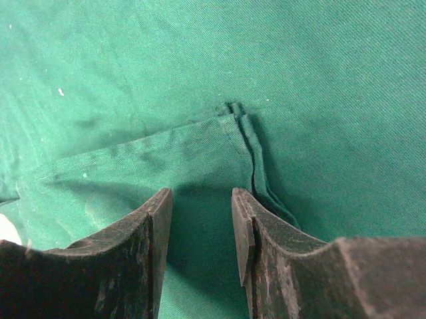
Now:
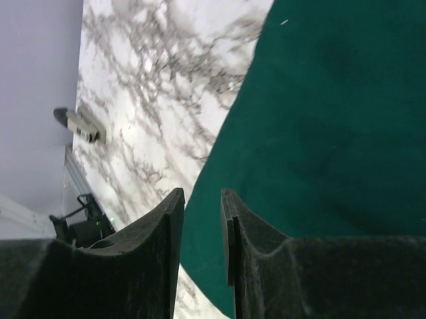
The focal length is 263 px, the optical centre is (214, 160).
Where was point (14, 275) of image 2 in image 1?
on the gripper
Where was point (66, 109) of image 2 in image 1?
out of view
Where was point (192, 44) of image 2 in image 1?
out of view
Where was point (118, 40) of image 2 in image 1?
out of view
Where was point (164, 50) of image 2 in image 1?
out of view
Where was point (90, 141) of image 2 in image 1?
out of view
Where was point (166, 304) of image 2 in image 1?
on the gripper
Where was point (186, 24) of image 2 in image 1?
out of view
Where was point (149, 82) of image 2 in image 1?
out of view
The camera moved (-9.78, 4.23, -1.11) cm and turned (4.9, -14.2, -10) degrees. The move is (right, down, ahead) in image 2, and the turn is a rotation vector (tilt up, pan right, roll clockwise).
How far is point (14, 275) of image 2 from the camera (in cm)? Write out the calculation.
In image 1: it moves with the camera, so can't triangulate
Depth by eye: about 3.1 cm
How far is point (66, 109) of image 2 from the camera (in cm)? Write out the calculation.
In image 1: out of view, so can't triangulate
Depth by eye: about 57.5 cm
